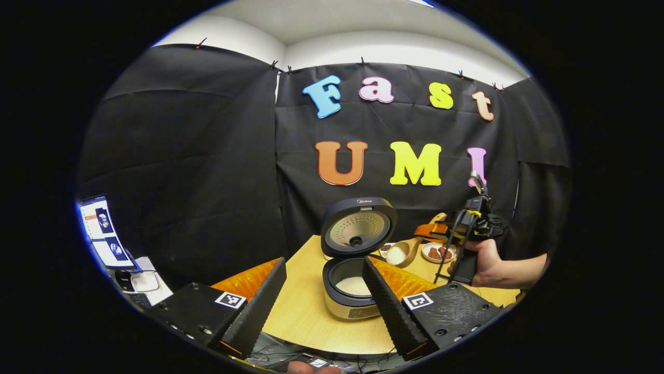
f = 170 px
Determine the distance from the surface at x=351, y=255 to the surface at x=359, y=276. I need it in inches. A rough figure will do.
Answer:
Roughly 5 inches
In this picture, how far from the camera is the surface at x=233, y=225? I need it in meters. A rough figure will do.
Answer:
Roughly 0.78 meters
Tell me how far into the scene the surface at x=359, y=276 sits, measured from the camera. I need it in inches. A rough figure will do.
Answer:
Roughly 20 inches
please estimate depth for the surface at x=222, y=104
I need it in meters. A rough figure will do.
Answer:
Roughly 0.62 meters
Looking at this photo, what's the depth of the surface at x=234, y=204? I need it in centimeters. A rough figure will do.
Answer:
Roughly 78 centimeters
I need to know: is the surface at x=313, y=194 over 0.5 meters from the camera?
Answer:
Yes
